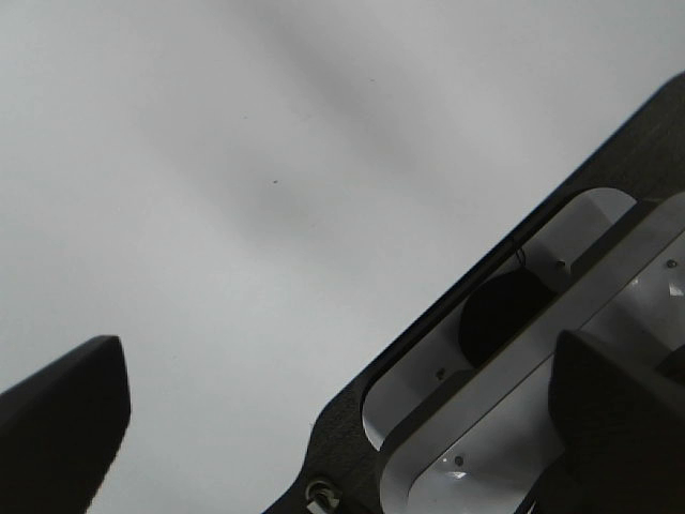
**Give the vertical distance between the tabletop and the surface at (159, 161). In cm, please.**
Its height is 0.0 cm.

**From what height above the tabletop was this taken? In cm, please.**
It's 33.1 cm up.

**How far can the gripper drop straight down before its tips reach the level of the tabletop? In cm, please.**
The tips are 21.3 cm up.

